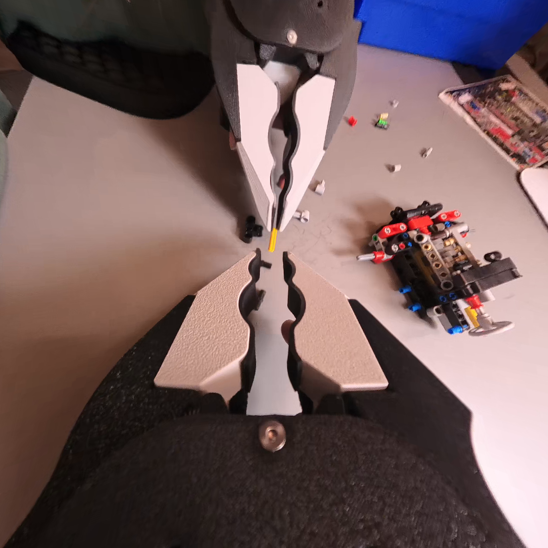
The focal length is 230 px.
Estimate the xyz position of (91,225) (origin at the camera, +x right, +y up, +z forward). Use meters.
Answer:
(-0.140, 0.037, 0.177)

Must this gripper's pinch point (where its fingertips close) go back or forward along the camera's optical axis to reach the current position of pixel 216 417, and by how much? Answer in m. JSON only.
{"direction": "back", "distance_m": 0.100}

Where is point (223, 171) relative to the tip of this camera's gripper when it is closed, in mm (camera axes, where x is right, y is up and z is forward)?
(-48, 83, 66)

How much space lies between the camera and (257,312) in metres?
0.17

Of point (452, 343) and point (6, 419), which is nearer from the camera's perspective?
point (6, 419)

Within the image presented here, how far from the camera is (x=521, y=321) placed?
0.685 ft

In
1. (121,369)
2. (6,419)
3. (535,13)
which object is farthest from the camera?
(535,13)

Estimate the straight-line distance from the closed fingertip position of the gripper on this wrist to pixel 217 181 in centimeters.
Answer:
10.7

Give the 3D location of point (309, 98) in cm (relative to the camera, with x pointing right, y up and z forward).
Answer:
(2.3, 11.4, 14.9)

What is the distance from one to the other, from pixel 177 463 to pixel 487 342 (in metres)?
0.25

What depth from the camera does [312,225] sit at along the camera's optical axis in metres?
0.21

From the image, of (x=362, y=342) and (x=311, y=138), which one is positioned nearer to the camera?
(x=362, y=342)

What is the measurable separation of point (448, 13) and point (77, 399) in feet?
1.97

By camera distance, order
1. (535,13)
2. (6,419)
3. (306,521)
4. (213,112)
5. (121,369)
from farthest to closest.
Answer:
(535,13), (213,112), (6,419), (121,369), (306,521)

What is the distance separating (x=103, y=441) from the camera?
0.170 ft

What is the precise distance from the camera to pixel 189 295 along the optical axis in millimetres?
95

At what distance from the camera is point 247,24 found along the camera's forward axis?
0.416 feet

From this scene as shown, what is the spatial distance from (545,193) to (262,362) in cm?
39.8

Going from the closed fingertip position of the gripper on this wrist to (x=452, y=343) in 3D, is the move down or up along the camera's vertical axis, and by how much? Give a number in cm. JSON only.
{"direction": "down", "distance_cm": 7.2}

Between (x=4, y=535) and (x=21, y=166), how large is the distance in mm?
236

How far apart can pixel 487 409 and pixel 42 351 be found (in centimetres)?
30.8

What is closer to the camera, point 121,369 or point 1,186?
point 121,369

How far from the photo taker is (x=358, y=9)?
32.1 cm

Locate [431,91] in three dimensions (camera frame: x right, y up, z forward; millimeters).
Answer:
(233, 269, 340)

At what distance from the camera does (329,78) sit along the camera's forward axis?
0.15 metres

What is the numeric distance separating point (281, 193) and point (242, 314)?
0.11m

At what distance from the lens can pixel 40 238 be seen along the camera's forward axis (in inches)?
6.55
